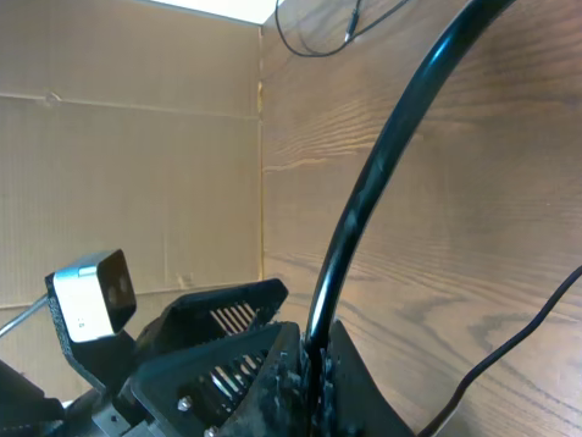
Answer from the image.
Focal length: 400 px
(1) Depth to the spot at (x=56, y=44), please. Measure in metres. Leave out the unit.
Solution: 0.756
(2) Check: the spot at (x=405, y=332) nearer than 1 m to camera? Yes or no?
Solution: yes
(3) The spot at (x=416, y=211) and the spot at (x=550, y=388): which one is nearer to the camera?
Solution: spot at (x=550, y=388)
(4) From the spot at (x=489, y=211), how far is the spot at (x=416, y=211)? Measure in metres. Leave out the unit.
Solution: 0.102
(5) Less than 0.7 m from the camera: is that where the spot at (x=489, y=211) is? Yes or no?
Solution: yes
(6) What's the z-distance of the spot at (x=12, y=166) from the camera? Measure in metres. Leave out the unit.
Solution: 0.732
